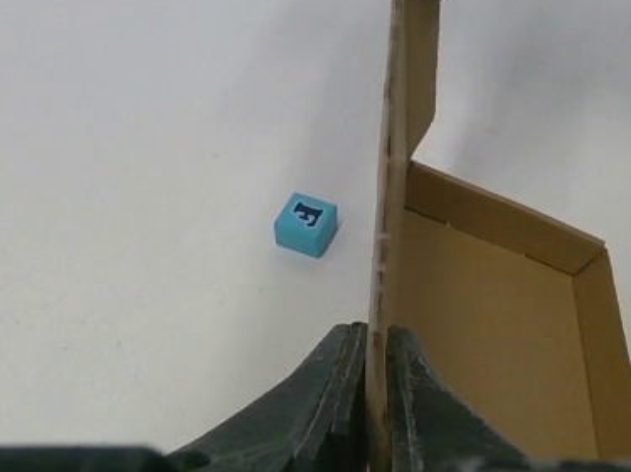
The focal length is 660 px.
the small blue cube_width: 3.5 centimetres
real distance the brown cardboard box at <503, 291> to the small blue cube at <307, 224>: 12.0 centimetres
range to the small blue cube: 38.7 centimetres
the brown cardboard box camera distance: 35.9 centimetres
